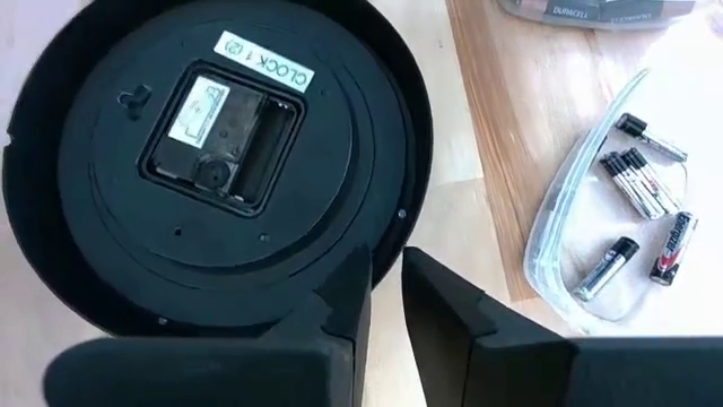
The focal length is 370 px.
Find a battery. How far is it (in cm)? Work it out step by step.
Location: (667, 266)
Edges: (658, 283), (691, 213)
Apparent size = √((691 - 658)² + (283 - 213)²) = 77 px
Physical size ≈ 4.5 cm
Depth = focal length × physical size / apparent size = 370 × 4.5 / 77 = 21.6 cm
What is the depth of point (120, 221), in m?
0.169
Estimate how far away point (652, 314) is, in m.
0.204
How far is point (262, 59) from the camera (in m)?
0.185
